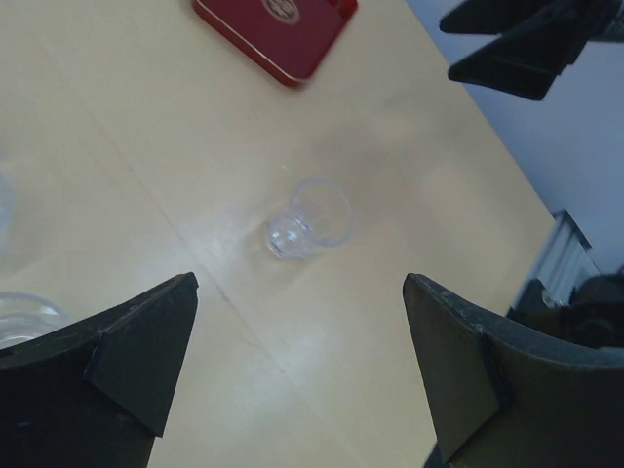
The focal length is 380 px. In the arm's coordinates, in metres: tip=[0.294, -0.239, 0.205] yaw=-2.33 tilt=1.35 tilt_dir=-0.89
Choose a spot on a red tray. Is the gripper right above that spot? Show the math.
Red tray: at (287, 34)
Spot straight below the gripper: (187, 348)
Gap right in the image: about 0.070 m
Gap up in the image: about 0.387 m
Image right, in the arm's axes = (cos(yaw), sin(yaw)) = (cos(-2.33), sin(-2.33)) = (-0.688, -0.725)
Image up, in the arm's axes = (-sin(yaw), cos(yaw)) = (0.725, -0.688)
Move = gap right * image right + gap up * image up = 0.070 * (-0.688, -0.725) + 0.387 * (0.725, -0.688) = (0.232, -0.317) m
New position = tip + move = (0.294, -0.239) + (0.232, -0.317) = (0.526, -0.556) m
Distance to move = sqrt(0.232^2 + (-0.317)^2) = 0.393 m
Lined up (within 0.02 m)? 0.393 >= 0.02, so no
